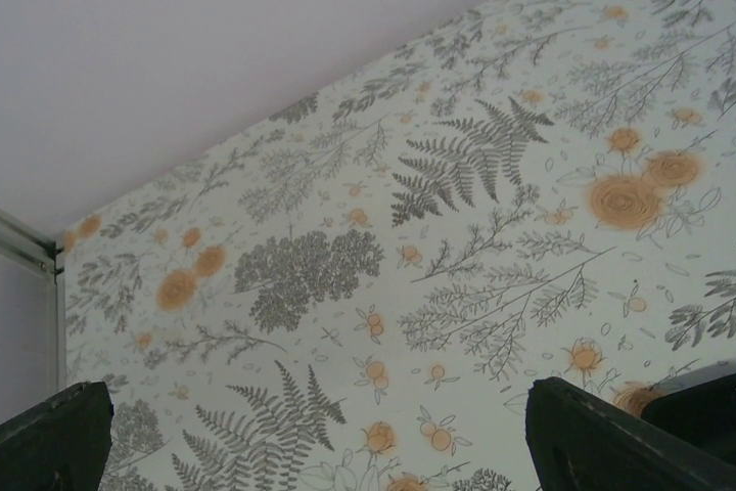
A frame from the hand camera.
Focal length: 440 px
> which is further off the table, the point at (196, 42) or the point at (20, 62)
point at (20, 62)
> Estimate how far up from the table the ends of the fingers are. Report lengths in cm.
21.8
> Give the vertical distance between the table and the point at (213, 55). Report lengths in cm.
8.5
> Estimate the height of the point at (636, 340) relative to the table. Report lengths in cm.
0.0
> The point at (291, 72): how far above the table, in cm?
2.8
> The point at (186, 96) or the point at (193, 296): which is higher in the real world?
point at (186, 96)
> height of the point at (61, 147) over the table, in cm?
8.0
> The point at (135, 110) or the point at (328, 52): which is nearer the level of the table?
point at (328, 52)
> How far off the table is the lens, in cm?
31.3
